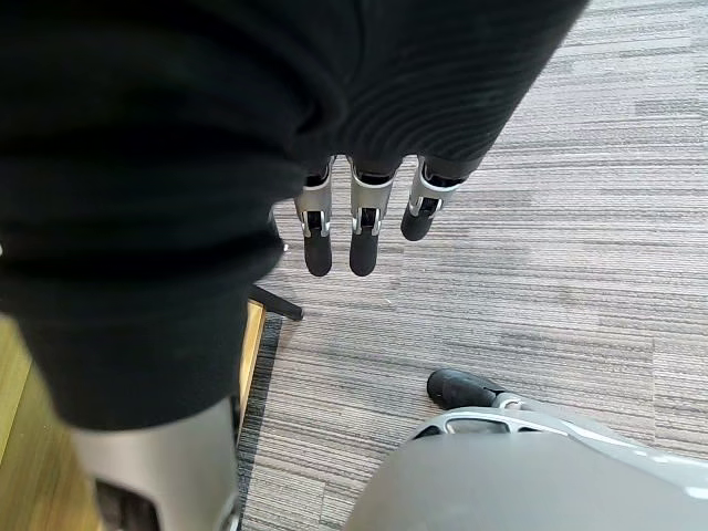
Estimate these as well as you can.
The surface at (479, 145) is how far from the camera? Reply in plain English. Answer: Relative to the camera, the surface at (479, 145) sits at a depth of 0.085 m.
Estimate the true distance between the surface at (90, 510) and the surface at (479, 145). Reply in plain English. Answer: The straight-line distance between the surface at (90, 510) and the surface at (479, 145) is 0.494 m.
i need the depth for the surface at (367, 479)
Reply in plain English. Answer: The surface at (367, 479) sits 0.529 m from the camera.
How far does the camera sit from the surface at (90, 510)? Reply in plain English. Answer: From the lens, the surface at (90, 510) is about 0.352 m away.
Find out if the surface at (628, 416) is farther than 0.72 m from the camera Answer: no
